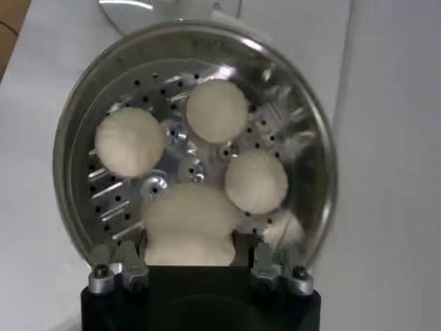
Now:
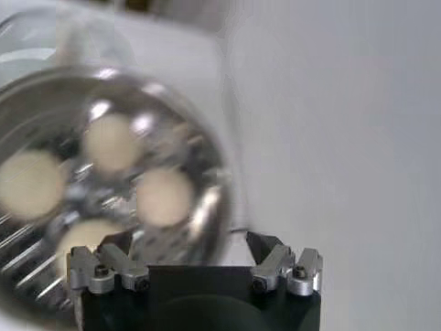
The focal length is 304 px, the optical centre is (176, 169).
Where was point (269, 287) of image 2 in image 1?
on the gripper
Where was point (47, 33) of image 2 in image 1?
out of view
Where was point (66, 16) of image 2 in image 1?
out of view
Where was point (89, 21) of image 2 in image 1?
out of view
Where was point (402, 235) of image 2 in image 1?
out of view
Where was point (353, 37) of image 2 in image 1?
out of view
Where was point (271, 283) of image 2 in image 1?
on the gripper
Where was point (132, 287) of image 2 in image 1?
on the gripper
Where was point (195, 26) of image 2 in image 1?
out of view
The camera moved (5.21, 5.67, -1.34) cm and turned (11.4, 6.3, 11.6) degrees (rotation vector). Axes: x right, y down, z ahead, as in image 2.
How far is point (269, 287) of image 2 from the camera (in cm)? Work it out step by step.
Same point in image 1: it moves with the camera, so can't triangulate
Estimated depth: about 14.8 cm
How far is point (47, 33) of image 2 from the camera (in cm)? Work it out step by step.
Same point in image 1: out of view, so can't triangulate
Estimated depth: about 61.0 cm
